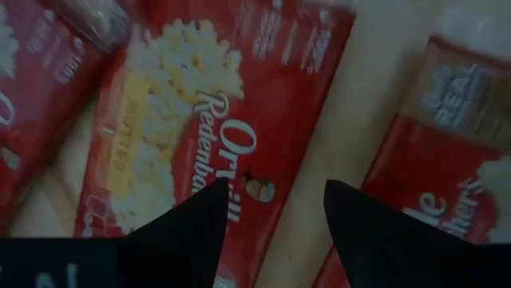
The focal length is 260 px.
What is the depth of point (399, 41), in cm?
10.5
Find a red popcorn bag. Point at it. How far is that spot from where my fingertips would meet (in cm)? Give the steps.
Where the fingertips would meet: pixel (281, 191), depth ≈ 11.0 cm
Red popcorn bag: pixel (219, 78), depth ≈ 10.7 cm
Ahead = object depth − fingertip depth = 10.7 − 11.0 = -0.3 cm
Right of the fingertips ≈ -2.6 cm
Down from the fingertips ≈ -4.7 cm
Straight-line distance = √(ahead² + right² + down²) = √((-0.3)² + (-2.6)² + (-4.7)²) = 5.4 cm
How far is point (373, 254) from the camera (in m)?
0.071
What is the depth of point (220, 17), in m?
0.103
